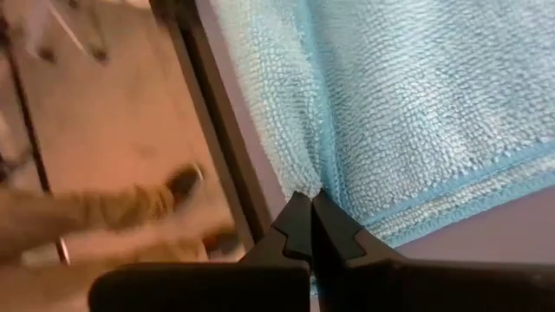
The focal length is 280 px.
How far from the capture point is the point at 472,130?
102mm

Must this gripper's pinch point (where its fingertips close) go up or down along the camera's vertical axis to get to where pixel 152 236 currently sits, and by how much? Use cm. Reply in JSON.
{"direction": "down", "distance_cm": 27.1}

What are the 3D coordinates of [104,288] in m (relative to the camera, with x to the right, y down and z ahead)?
(-0.022, 0.017, 0.035)

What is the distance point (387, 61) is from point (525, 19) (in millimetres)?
46

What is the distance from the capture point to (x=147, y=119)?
3.633ft

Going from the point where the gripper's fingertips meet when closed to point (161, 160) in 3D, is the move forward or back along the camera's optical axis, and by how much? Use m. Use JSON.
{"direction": "forward", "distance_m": 0.969}

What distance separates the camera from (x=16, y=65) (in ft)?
4.79

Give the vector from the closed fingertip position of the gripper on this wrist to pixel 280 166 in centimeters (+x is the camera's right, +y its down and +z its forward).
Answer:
(-0.9, -1.5, 0.2)

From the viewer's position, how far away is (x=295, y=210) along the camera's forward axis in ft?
0.28

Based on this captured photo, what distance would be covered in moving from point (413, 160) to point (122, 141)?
4.150ft

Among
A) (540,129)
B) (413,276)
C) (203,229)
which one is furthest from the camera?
(203,229)

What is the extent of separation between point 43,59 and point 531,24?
1834mm

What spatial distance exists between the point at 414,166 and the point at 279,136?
5.2 centimetres

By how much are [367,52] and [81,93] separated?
149.7 cm

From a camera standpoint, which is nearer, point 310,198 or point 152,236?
point 310,198

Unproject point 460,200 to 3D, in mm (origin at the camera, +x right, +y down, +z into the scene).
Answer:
(67, 16, 102)

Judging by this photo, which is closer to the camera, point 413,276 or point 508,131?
point 413,276

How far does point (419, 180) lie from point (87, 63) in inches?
60.00

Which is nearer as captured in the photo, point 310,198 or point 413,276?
point 413,276

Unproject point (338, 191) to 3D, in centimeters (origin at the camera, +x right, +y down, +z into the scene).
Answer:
(2.3, 1.3, 10.8)

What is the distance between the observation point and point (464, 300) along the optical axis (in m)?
0.04

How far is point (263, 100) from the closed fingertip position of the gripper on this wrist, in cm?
4.5

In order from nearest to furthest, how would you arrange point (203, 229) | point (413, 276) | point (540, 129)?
point (413, 276) < point (540, 129) < point (203, 229)

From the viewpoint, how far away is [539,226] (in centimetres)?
9.6

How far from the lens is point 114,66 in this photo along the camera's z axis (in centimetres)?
117.9

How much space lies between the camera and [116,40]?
3.841 feet

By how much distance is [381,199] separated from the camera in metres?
0.11
